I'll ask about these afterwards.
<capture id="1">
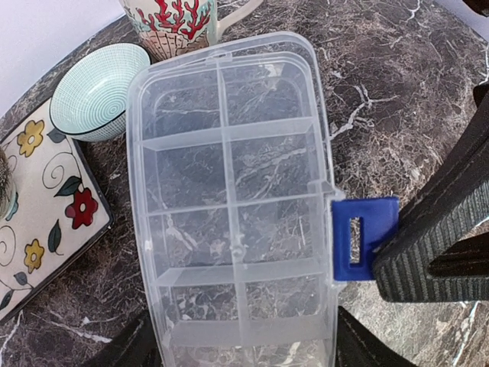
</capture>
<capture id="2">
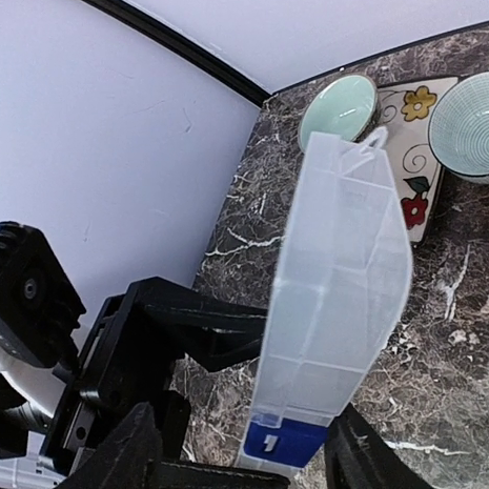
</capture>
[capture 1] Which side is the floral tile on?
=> left
